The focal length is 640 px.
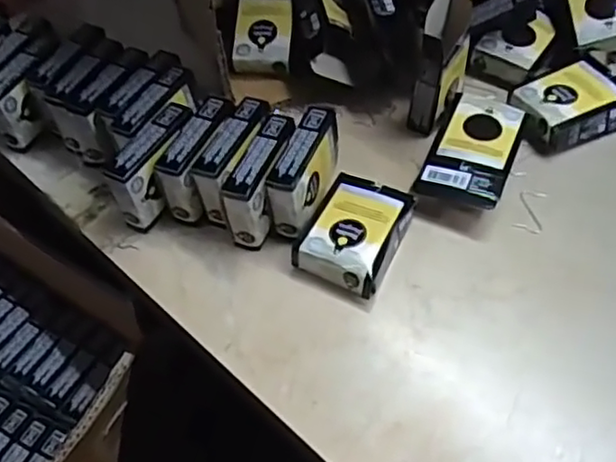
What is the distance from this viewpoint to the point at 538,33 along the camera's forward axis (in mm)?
511

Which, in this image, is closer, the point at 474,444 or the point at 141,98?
the point at 474,444

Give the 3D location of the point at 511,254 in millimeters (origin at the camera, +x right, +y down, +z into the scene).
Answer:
(129, 15, 416)

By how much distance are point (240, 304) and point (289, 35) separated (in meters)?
0.23

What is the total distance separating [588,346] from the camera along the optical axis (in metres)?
0.38

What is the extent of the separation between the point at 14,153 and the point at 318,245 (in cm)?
26.0

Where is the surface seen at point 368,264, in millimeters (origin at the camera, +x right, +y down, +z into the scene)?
(36, 20, 392)

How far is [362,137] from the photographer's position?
1.595 feet

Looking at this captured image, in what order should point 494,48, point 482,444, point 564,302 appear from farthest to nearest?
point 494,48 → point 564,302 → point 482,444

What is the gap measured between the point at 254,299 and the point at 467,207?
0.16m

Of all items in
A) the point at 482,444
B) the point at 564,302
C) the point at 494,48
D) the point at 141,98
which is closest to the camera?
the point at 482,444

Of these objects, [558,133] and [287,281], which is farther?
[558,133]

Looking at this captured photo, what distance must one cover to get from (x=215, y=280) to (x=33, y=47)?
9.17 inches

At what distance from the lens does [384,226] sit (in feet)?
1.33

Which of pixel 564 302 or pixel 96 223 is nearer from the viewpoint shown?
pixel 564 302

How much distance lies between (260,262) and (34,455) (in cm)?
22.5

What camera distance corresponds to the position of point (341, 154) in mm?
470

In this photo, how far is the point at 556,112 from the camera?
1.496 feet

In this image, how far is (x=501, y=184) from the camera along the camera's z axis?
423mm

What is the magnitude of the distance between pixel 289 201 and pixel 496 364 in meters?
0.15

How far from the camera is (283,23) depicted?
0.51 meters

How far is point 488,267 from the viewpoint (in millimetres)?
411

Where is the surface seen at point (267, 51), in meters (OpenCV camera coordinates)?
(-0.032, -0.141, 0.506)
